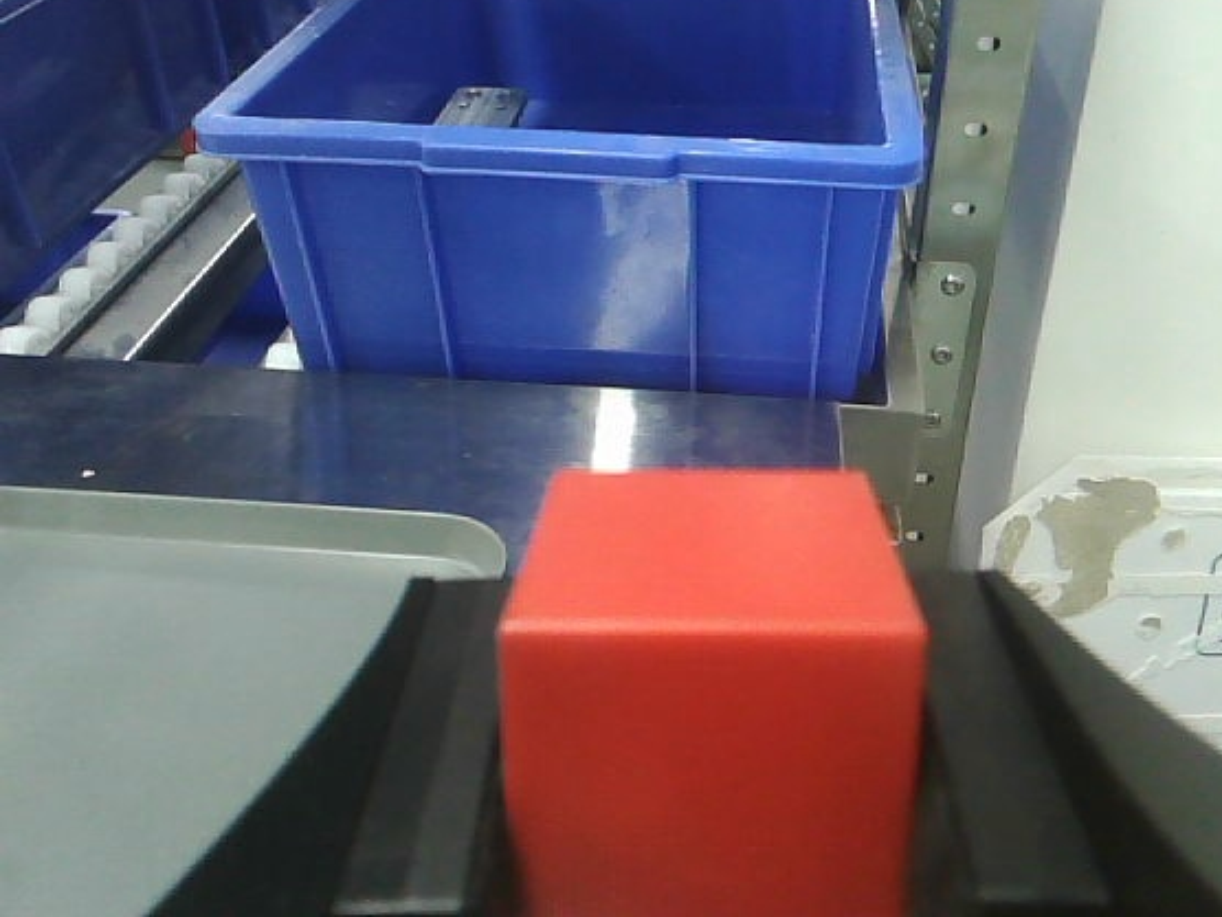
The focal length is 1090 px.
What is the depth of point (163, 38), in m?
0.869
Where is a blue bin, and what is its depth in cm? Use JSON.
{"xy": [583, 148], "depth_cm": 51.2}
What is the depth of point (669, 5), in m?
0.907
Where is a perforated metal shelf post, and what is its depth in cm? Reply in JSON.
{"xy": [979, 148], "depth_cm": 64.8}
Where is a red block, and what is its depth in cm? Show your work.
Location: (708, 687)
Endpoints: (500, 692), (924, 692)
Size in the image = 924 - 500 = 424 px
True size ~ 3.2 cm
Depth = focal length * true size / size in the image = 1090 * 3.2 / 424 = 8.2 cm
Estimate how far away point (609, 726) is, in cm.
8.6
